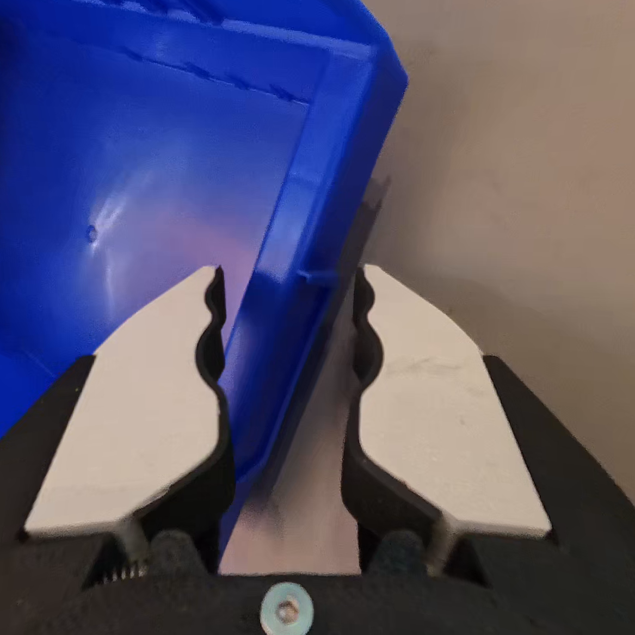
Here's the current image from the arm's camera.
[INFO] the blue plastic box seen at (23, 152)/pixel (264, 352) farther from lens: The blue plastic box seen at (23, 152).
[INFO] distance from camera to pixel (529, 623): 5.1 centimetres.
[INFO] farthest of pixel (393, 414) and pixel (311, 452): Pixel (311, 452).
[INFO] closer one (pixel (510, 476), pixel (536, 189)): Pixel (510, 476).
